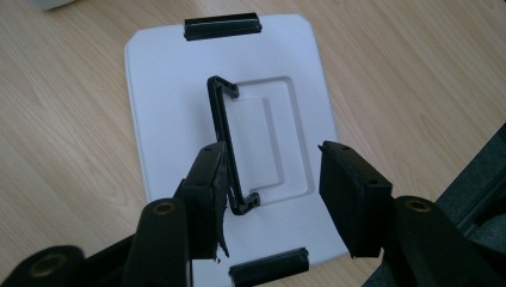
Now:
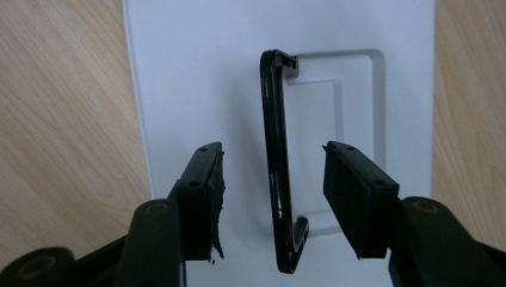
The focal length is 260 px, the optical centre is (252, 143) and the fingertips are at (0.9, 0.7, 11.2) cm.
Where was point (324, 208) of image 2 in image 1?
[268, 184]
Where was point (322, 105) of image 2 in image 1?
[258, 114]
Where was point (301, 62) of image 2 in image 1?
[240, 88]
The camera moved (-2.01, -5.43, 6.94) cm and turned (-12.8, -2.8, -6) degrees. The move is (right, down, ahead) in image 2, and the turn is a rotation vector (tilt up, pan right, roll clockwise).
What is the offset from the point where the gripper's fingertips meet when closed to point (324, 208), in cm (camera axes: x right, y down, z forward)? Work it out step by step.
In image 1: (268, 184)
Lens distortion: small
Without the rotation = (268, 184) rotated by (12.8, 2.8, 6) degrees = (279, 128)
Parallax in y = 128 - 208 = -80 px
Pixels from centre = 128 - 143 = -15 px
Depth = (focal length · move down - pixels from centre · move ahead) / parallax = (260 · (-5.43) - (-15) · 6.94) / (-80) = (-1411.8 - (-104.1)) / (-80) = -1307.7 / (-80) = 16.3 cm
Right of the camera = (x - centre x) · depth / focal length = (324 - 252) · 16.3 / 260 = 4.5 cm
Down from the camera = (y - centre y) · depth / focal length = (208 - 143) · 16.3 / 260 = 4.1 cm
Offset = (right, down, depth) - fingertips = (4.5, 4.1, 16.3) - (0.9, 0.7, 11.2) = (3.6, 3.4, 5.1) cm
Between the fingers? no
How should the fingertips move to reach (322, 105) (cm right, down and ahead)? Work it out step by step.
In image 1: (258, 114)
Lens distortion: small
Without the rotation = (258, 114) rotated by (12.8, 2.8, 6) degrees = (278, 54)
Parallax in y = 54 - 105 = -51 px
Pixels from centre = 54 - 143 = -89 px
Depth = (focal length · move down - pixels from centre · move ahead) / parallax = (260 · (-5.43) - (-89) · 6.94) / (-51) = (-1411.8 - (-617.66)) / (-51) = -794.14 / (-51) = 15.6 cm
Right of the camera = (x - centre x) · depth / focal length = (322 - 252) · 15.6 / 260 = 4.2 cm
Down from the camera = (y - centre y) · depth / focal length = (105 - 143) · 15.6 / 260 = -2.3 cm
Offset = (right, down, depth) - fingertips = (4.2, -2.3, 15.6) - (0.9, 0.7, 11.2) = (3.3, -3.0, 4.4) cm
Between the fingers? no
